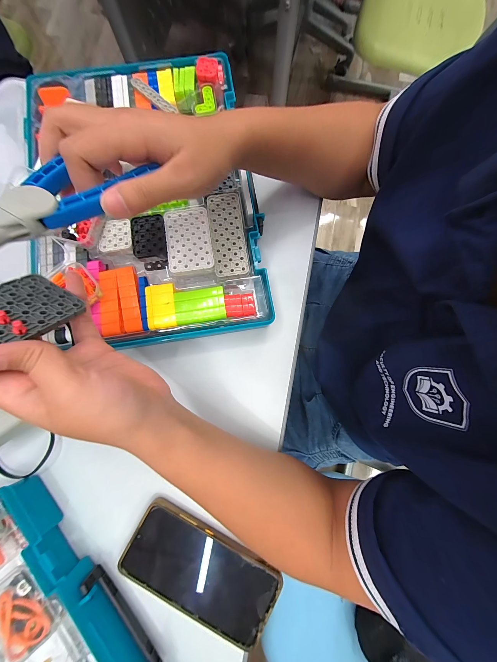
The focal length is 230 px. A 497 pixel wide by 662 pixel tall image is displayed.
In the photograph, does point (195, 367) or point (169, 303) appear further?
point (195, 367)

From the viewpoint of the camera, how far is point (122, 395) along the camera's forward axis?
142 mm

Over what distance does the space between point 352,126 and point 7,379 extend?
38.0 centimetres

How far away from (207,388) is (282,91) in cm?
117.6

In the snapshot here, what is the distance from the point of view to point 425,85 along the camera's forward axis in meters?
0.211

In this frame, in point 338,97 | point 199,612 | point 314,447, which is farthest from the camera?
point 338,97

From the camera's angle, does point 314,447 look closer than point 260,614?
No

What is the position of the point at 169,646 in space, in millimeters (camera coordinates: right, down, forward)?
(-82, 327, 231)

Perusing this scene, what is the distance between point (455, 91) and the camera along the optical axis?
0.172 meters

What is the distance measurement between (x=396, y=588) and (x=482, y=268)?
0.222m

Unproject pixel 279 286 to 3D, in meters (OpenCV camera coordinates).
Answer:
(0.040, -0.057, 0.293)

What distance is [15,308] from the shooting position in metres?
0.152

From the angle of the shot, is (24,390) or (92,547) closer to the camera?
(24,390)

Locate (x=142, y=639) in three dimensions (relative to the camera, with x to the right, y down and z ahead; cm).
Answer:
(-10.5, 30.6, 22.1)

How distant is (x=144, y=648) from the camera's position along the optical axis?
0.217m

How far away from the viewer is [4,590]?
204 millimetres

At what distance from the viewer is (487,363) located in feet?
0.375

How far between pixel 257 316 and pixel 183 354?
0.337ft

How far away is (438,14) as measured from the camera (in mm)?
687

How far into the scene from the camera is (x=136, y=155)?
0.509 feet

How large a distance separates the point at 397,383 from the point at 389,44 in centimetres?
109.4

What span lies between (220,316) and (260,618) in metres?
0.311

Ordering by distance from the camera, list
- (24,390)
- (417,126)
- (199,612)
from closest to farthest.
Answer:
(24,390)
(417,126)
(199,612)
